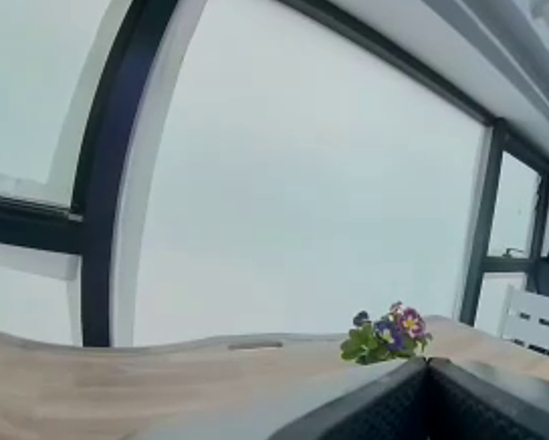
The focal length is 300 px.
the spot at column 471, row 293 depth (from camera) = 139cm
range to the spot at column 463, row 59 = 98cm
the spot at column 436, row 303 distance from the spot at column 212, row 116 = 137cm
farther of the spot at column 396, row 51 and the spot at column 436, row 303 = the spot at column 436, row 303
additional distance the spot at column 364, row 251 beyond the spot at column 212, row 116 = 25cm
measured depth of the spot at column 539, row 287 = 128cm
